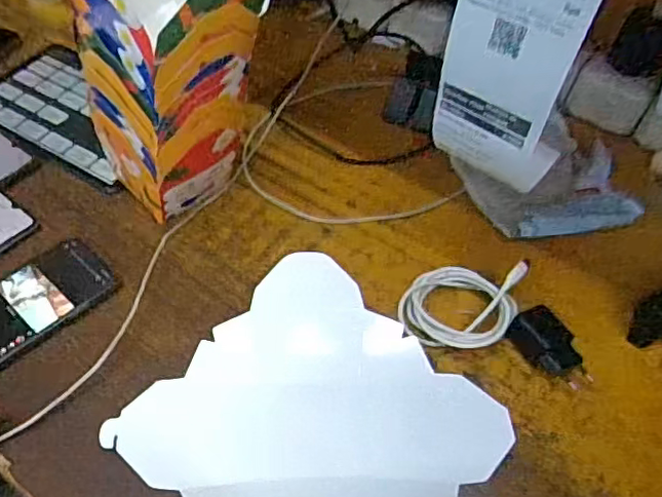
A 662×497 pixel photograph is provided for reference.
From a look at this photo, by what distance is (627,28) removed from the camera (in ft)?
2.491

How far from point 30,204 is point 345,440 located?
0.393 metres

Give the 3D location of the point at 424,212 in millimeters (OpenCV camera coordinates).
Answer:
(92, -33, 662)

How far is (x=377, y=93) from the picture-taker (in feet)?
2.479

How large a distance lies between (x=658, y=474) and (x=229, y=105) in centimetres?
45.7

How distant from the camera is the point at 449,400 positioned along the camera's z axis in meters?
0.508

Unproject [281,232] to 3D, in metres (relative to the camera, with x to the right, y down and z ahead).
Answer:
(-0.053, -0.013, 0.623)

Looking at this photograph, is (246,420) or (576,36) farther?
(246,420)

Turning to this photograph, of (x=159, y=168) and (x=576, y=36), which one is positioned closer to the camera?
(x=576, y=36)

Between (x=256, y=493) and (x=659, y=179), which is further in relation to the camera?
(x=659, y=179)

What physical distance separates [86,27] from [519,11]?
30.6 centimetres

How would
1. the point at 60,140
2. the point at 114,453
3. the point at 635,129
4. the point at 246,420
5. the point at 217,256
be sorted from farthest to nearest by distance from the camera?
the point at 635,129, the point at 60,140, the point at 217,256, the point at 246,420, the point at 114,453

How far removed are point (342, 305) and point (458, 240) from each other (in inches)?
6.42

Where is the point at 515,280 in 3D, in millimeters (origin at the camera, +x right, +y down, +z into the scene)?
(156, 32, 555)

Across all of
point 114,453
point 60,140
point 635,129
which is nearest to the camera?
point 114,453

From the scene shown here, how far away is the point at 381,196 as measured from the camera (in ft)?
2.203

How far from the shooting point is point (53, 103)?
2.352ft

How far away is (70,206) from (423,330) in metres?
0.371

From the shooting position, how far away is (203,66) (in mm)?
476

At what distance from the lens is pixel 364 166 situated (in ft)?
2.302

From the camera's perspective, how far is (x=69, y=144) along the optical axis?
666mm

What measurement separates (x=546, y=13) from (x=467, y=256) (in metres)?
0.266

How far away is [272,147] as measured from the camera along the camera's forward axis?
0.704 meters
